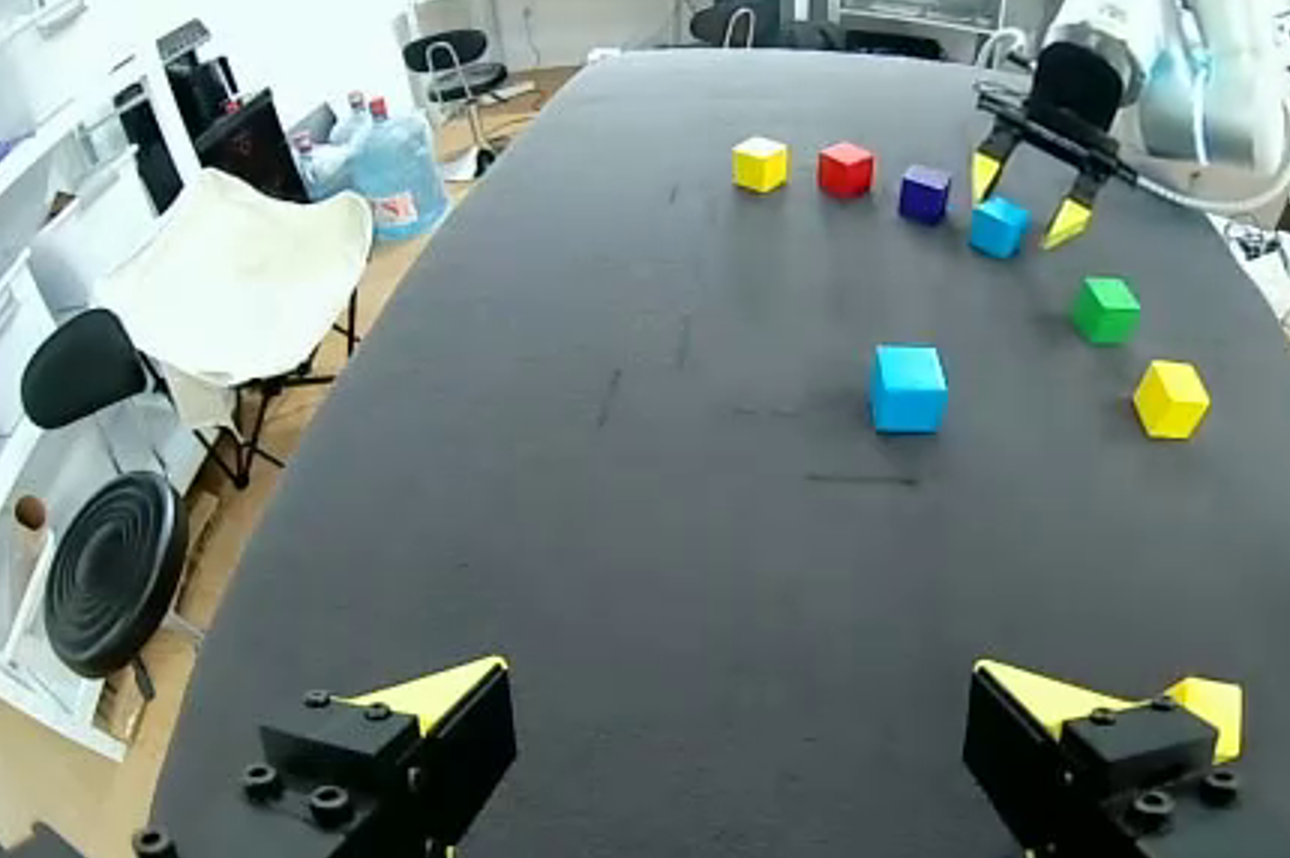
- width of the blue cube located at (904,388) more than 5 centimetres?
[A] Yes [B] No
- B
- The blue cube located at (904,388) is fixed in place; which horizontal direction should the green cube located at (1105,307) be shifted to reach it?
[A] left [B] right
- A
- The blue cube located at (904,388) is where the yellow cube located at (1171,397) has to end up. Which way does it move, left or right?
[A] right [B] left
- B
